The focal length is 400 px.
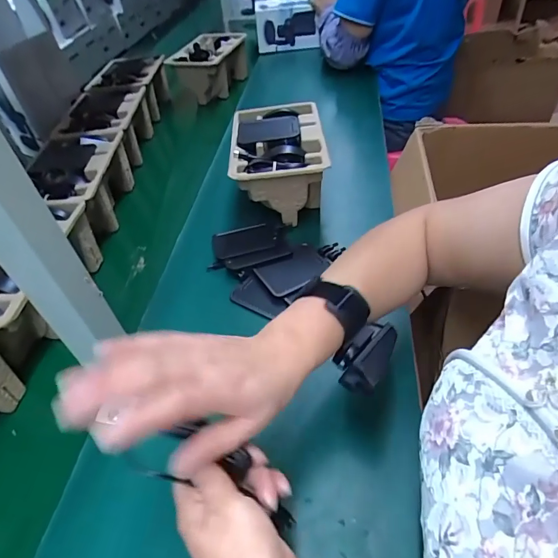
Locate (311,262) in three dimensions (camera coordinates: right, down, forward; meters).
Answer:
(0.045, -0.024, 0.564)

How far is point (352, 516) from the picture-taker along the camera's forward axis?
1.160ft

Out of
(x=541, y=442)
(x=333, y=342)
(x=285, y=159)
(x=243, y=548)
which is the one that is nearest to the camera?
(x=541, y=442)

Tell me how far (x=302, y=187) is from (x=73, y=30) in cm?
118.5

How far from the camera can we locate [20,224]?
0.28 m

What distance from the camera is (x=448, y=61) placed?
105.8cm

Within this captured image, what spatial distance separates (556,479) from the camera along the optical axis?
18.0 centimetres

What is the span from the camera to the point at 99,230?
0.65 m

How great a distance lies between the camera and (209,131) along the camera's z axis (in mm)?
1111

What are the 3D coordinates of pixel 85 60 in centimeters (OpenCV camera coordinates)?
(-60.1, -67.8, 122.6)

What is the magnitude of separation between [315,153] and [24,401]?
19.54 inches

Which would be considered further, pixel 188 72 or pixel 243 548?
pixel 188 72

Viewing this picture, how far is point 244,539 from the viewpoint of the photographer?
22.6cm

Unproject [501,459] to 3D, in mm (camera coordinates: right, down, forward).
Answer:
(112, 91, 207)

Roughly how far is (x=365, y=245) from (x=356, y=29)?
2.665 feet

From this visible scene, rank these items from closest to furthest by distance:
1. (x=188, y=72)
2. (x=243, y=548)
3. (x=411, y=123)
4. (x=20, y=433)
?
(x=243, y=548), (x=20, y=433), (x=188, y=72), (x=411, y=123)

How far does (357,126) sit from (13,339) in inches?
29.40

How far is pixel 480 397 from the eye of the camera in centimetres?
23.5

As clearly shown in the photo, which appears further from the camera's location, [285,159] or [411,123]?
[411,123]

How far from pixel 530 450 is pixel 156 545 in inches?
14.43

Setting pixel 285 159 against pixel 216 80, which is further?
pixel 216 80

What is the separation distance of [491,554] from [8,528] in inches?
19.29

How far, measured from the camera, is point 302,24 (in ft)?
3.92
